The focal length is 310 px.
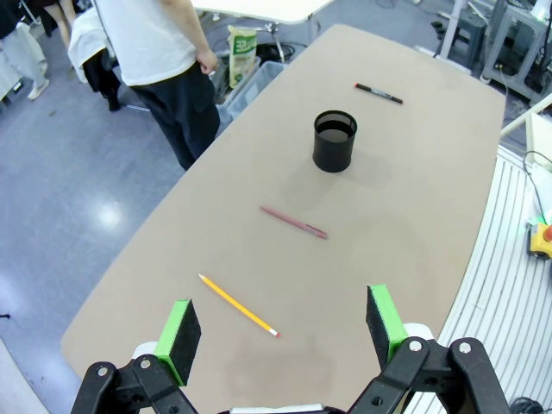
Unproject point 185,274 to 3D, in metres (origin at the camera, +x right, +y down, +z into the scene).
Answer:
(-0.172, 0.117, 0.565)

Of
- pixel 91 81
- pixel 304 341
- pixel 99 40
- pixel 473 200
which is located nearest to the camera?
pixel 304 341

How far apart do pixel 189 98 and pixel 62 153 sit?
1621 mm

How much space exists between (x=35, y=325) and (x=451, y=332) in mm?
2119

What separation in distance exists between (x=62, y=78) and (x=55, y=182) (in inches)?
58.86

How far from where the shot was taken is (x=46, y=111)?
2325mm

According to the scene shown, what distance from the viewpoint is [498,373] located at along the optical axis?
1.735 feet

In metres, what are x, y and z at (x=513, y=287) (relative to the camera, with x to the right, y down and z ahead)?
(0.600, 0.190, 0.616)

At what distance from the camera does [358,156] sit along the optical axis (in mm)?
653

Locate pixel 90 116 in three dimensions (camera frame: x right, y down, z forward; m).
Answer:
(-1.537, -0.798, 2.184)

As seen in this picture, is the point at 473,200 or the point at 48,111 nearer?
the point at 473,200

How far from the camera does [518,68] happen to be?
177.2 cm

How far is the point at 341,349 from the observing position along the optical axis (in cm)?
48.4

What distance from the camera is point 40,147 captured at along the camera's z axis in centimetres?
210.4

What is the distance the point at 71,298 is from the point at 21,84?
2.897 m

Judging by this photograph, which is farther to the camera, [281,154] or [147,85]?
[147,85]

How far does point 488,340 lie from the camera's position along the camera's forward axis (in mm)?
569

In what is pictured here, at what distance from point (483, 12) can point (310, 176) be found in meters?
4.002

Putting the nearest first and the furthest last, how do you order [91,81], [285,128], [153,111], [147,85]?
[285,128] → [147,85] → [153,111] → [91,81]

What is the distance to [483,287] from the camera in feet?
2.057

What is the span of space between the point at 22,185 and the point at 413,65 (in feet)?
8.946

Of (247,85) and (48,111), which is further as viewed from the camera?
(48,111)

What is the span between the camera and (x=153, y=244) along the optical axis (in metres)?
0.598
